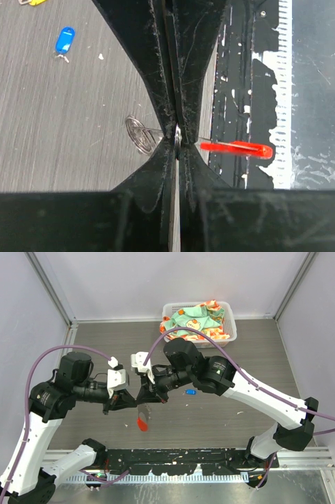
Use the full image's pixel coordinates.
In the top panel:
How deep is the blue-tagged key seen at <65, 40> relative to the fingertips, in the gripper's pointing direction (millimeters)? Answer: 320 mm ahead.
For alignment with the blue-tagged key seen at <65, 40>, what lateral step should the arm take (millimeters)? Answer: Probably 189 mm left.
